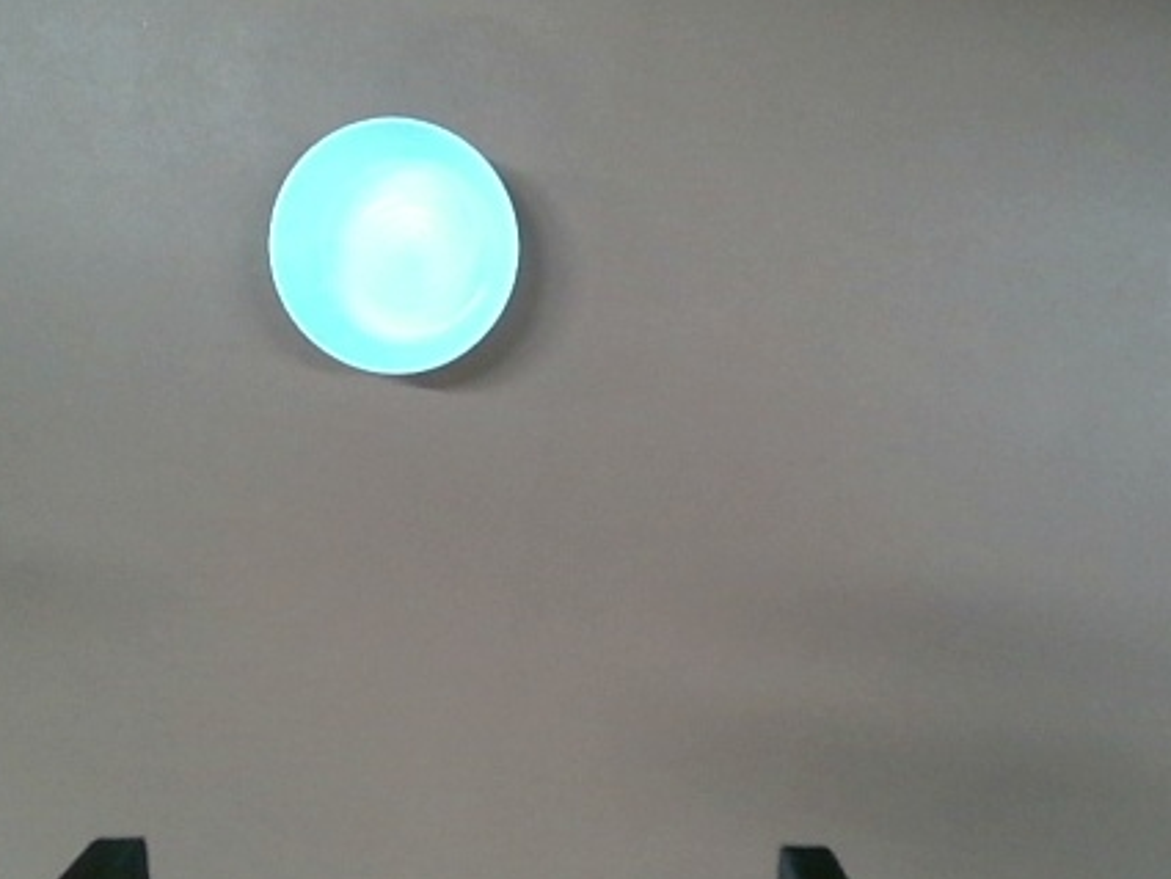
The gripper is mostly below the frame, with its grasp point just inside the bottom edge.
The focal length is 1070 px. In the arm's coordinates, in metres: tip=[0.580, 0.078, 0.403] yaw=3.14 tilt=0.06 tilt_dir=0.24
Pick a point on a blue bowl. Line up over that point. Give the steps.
Blue bowl: at (392, 230)
Going straight down, the gripper lands at: (561, 493)
Error right in the picture ≈ -0.085 m
Error up in the picture ≈ 0.138 m
Picture right, in the arm's axes = (cos(yaw), sin(yaw)) = (cos(3.14), sin(3.14)) = (-1.000, 0.002)
Picture up, in the arm's axes = (-sin(yaw), cos(yaw)) = (-0.002, -1.000)
Move = error right · picture right + error up · picture up = -0.085 · (-1.000, 0.002) + 0.138 · (-0.002, -1.000) = (0.085, -0.138) m
New position = tip + move = (0.580, 0.078) + (0.085, -0.138) = (0.665, -0.060) m
Length of the move = √(0.085² + (-0.138)²) = 0.162 m
Lined up before the move (within 0.02 m)? 0.162 ≥ 0.02, so no
